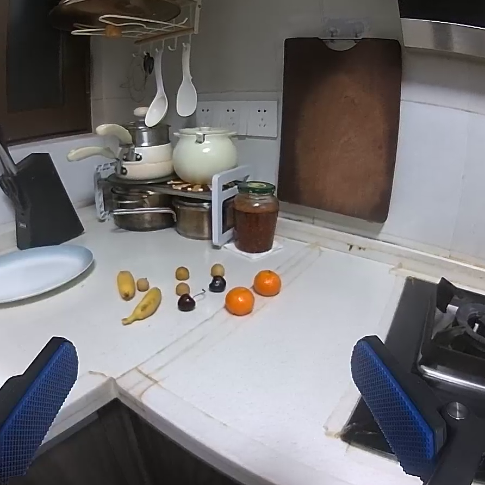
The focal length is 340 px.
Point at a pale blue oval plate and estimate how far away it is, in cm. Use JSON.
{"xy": [25, 273], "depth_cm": 63.3}
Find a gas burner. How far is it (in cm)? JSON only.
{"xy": [481, 335], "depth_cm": 36.6}
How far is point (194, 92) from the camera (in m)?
0.76
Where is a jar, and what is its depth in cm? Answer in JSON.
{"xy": [255, 218], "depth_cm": 70.8}
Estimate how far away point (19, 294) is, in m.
0.55
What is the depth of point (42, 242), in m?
0.74
